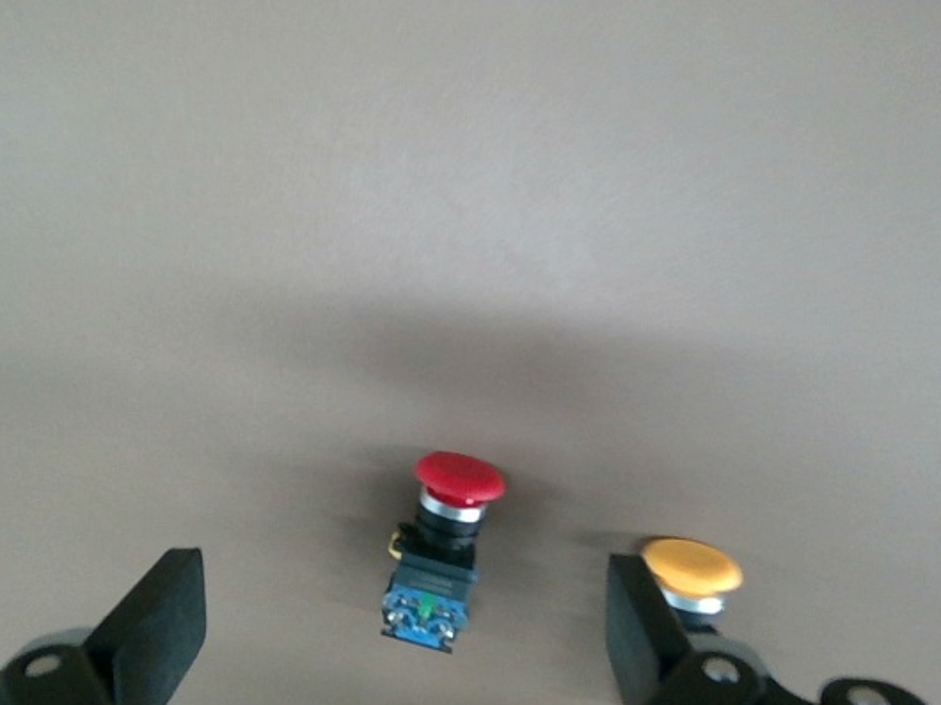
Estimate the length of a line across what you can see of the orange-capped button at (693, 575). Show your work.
Actual span: about 3.8 cm
Edges: (642, 549), (727, 592)
Apparent span = sqrt((727 - 642)^2 + (592 - 549)^2) = 95 px
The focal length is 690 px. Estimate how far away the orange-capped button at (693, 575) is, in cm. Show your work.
Distance = focal length * actual span / apparent span = 690 * 3.8 / 95 = 27.6 cm
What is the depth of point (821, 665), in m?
0.314
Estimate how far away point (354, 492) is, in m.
0.323
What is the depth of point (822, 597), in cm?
31.1
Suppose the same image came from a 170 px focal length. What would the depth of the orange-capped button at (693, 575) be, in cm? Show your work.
Distance = focal length * actual span / apparent span = 170 * 3.8 / 95 = 6.8 cm
